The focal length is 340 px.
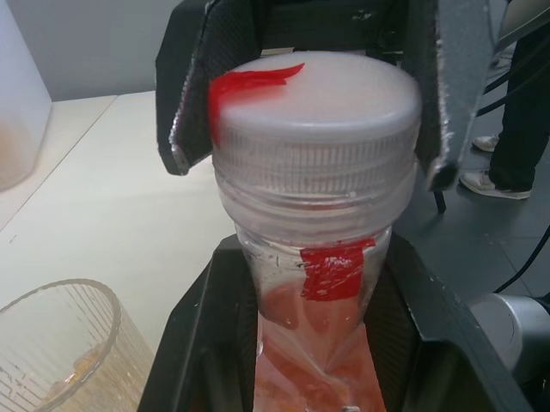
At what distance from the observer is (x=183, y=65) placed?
58mm

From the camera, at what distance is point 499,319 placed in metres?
0.332

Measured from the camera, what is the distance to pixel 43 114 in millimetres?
548

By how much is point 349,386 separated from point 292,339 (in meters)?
0.023

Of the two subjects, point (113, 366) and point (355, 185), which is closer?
point (355, 185)

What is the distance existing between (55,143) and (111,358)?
19.03 inches

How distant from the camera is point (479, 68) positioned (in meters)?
0.056

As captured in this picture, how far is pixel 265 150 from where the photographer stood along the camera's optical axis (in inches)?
2.01

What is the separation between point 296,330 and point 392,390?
2.1 centimetres

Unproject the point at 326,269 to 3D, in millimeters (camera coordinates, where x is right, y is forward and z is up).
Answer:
(9, 58, -12)

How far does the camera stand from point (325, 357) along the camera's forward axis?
76 millimetres

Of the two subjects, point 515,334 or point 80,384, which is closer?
point 80,384

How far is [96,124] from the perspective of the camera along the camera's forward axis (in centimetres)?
55.6

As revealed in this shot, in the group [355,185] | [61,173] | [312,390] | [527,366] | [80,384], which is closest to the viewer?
[355,185]

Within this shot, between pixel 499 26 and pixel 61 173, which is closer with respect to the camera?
pixel 499 26

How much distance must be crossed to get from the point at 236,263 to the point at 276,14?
6.5 cm

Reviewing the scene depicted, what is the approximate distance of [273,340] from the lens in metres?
0.079

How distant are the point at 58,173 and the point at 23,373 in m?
0.350

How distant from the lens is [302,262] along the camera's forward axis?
0.058 m

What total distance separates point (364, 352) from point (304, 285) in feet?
0.108

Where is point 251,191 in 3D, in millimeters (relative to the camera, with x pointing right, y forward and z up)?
(-4, 55, 2)

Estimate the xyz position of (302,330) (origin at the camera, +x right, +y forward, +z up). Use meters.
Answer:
(0.006, 0.070, -0.026)

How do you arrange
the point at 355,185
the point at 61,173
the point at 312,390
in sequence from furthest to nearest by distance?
the point at 61,173 → the point at 312,390 → the point at 355,185
